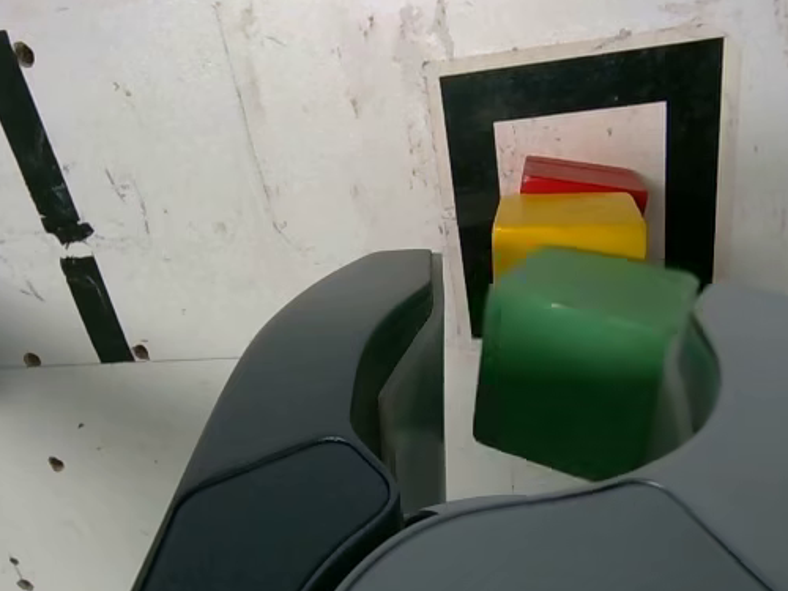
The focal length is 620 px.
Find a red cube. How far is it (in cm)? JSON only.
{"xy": [546, 175], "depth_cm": 19.9}
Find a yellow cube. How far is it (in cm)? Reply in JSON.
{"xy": [602, 223], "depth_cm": 16.7}
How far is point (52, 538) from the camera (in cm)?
37.2
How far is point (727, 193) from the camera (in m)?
0.215
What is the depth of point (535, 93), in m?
0.214
